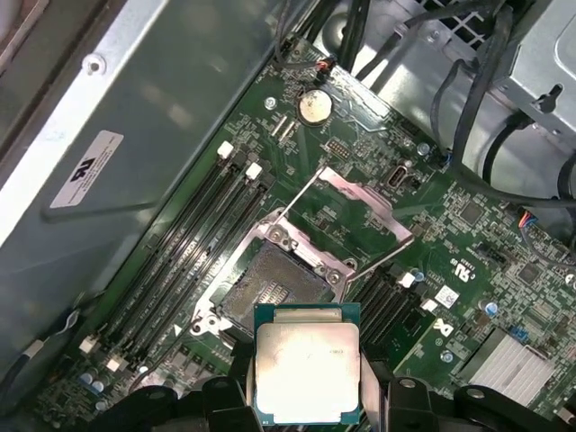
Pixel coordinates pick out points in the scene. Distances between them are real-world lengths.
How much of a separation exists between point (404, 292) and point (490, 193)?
83mm

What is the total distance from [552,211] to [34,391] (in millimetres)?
375

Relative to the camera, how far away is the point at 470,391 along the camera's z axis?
10.0cm

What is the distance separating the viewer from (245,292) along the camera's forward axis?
0.764 ft

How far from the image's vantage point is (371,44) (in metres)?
0.238

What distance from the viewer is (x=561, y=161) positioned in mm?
248

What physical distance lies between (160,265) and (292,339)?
123 millimetres

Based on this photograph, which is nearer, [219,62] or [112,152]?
[112,152]

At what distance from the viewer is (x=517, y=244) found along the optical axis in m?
0.238

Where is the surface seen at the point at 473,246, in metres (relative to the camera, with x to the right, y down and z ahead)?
(0.125, 0.017, 0.237)

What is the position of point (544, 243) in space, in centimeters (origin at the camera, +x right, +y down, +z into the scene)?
(17.4, 1.6, 23.8)

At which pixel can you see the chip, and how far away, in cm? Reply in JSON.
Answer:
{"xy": [306, 369], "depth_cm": 14.3}

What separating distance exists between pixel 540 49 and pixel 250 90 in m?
0.150

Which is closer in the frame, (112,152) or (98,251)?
(112,152)

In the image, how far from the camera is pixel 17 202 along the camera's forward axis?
0.260 ft

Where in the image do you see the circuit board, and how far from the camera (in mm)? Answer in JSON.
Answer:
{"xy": [369, 145], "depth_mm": 229}

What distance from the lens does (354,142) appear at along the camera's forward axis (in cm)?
22.8

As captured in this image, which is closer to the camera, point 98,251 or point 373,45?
point 98,251

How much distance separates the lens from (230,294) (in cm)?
23.2
